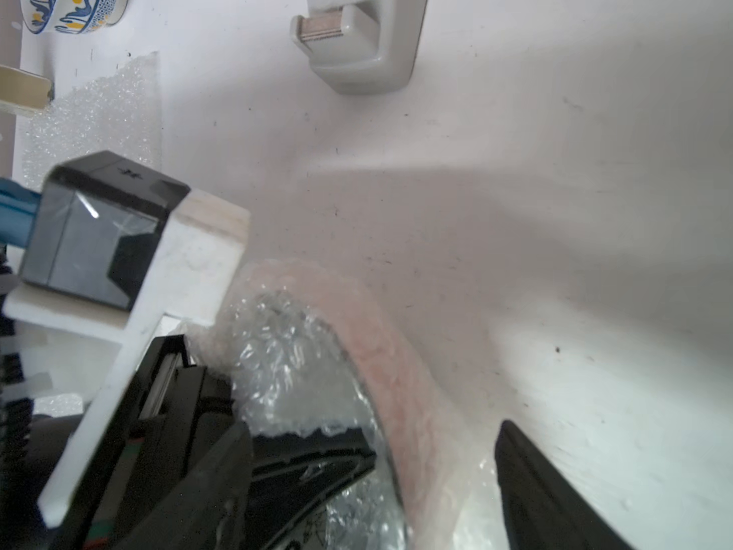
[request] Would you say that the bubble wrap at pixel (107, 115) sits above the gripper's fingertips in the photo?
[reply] yes
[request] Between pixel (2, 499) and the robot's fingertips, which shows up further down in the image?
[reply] pixel (2, 499)
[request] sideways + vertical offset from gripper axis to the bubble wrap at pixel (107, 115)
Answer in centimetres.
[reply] left by 26.2 cm / up by 4.9 cm
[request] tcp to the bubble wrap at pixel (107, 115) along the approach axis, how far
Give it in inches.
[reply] approx. 11.1 in
